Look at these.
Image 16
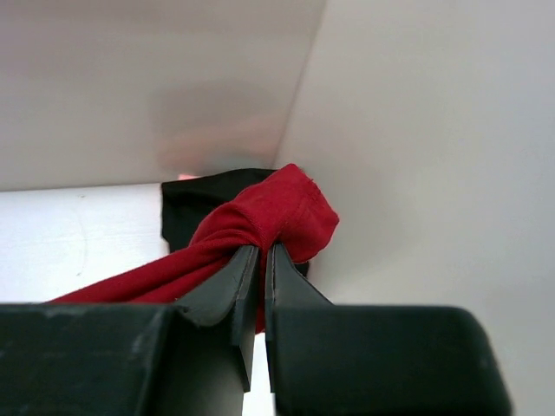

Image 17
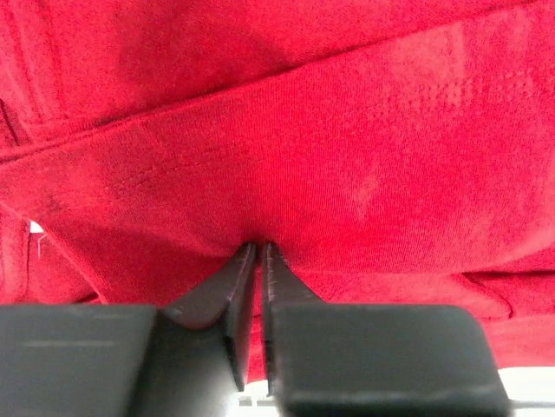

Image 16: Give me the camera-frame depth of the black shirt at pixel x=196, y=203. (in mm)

568

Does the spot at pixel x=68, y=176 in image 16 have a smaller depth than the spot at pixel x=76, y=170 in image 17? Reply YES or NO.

NO

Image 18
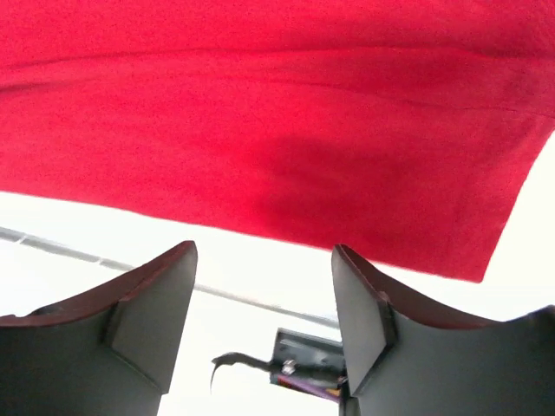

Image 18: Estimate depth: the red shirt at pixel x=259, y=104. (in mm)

190

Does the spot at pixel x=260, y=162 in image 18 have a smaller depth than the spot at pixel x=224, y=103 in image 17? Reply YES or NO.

NO

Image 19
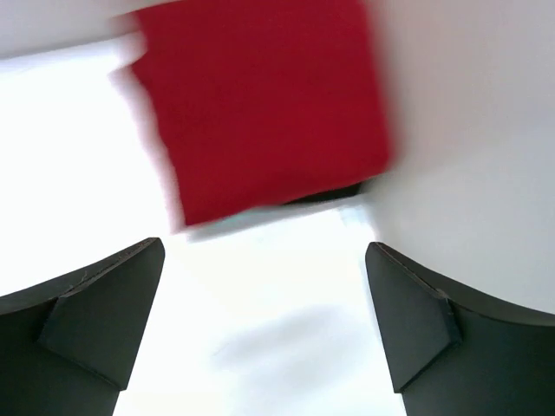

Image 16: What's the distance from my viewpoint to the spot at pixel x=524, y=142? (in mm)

244

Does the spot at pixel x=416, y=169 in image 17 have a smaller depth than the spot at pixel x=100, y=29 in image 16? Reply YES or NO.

YES

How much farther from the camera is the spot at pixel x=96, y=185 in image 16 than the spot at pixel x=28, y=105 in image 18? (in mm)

397

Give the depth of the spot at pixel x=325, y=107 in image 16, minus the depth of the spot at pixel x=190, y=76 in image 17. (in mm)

392

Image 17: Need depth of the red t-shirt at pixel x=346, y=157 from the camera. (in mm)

121

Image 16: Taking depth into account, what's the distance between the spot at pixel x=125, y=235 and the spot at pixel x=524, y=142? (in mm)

584

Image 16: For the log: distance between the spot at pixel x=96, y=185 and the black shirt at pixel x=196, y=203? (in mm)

214

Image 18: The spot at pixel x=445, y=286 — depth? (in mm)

233

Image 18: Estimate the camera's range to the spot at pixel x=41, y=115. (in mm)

233

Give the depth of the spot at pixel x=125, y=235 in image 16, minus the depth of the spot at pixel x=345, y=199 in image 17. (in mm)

473

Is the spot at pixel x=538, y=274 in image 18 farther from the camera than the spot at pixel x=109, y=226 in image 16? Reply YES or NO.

NO

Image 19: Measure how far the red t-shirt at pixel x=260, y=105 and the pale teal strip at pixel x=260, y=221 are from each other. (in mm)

138

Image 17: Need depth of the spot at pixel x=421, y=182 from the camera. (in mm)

128

